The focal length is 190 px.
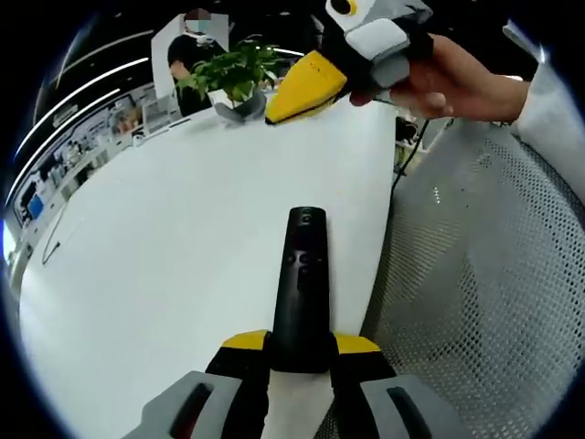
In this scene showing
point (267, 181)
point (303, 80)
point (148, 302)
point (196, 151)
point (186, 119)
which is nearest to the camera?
point (303, 80)

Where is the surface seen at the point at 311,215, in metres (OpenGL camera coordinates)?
(0.007, 0.016, -0.159)

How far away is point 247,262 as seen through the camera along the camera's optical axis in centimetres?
16.7

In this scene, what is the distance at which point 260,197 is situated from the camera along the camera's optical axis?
0.234 m

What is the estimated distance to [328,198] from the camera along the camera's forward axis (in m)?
0.230

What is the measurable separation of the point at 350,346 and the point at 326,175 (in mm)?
235

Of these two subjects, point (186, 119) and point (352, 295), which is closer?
point (352, 295)

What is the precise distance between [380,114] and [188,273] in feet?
2.826

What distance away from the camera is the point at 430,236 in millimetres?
146

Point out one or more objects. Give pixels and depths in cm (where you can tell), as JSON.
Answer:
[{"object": "black remote control", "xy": [300, 291], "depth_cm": 12.0}, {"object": "white table", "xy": [164, 256], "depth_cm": 16.9}, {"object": "potted plant", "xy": [233, 73]}]

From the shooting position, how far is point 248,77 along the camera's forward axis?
447 mm

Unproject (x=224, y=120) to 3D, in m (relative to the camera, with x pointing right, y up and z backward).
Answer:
(-0.234, 0.345, -0.474)

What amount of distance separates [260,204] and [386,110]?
0.960 m

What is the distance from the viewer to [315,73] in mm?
74

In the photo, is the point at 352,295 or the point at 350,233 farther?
the point at 350,233

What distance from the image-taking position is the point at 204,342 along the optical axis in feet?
0.378

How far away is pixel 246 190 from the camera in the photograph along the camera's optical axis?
24.5cm

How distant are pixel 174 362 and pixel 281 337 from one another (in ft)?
0.309
